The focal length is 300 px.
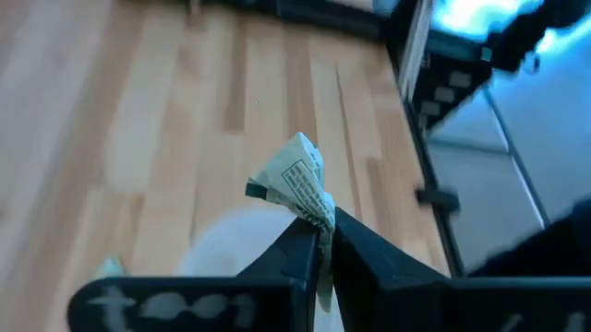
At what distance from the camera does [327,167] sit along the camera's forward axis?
0.349 meters

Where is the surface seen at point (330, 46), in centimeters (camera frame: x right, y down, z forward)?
(5.0, -19.0, 46.1)

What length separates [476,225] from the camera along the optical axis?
1460 mm

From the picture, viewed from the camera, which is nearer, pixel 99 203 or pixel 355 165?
pixel 99 203

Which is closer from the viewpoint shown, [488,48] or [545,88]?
[488,48]

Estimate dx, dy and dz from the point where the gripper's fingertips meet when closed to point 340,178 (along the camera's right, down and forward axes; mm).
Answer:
(39, -8, 238)

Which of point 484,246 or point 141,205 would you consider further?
point 484,246

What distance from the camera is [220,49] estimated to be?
39.1cm

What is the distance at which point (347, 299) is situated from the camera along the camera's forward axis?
7.8 cm

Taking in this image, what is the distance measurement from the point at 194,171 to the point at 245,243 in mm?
112

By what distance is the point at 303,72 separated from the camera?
0.416m

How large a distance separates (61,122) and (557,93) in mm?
2977

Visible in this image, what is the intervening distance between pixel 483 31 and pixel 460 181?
3.933 ft

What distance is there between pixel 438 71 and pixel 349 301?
0.575 m

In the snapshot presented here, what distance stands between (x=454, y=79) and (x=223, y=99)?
0.449 m

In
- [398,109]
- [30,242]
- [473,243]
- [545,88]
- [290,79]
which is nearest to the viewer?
[30,242]

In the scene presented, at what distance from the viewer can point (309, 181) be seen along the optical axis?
3.63 inches

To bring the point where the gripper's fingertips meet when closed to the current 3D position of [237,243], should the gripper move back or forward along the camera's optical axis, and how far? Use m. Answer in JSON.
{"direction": "forward", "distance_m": 0.114}

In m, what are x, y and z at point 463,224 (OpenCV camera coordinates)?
(0.802, 0.268, 1.440)

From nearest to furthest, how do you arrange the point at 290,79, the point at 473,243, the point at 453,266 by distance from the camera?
the point at 453,266, the point at 290,79, the point at 473,243

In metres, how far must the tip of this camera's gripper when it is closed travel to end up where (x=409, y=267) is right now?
0.048

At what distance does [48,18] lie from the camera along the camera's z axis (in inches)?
13.25

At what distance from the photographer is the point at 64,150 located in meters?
0.272

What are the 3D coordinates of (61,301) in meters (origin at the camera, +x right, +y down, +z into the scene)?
(-0.175, 0.098, 0.220)

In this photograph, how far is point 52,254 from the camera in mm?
232

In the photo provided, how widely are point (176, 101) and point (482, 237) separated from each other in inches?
61.22

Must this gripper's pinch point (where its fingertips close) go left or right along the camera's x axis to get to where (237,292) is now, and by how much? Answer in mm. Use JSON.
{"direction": "left", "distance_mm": 17}
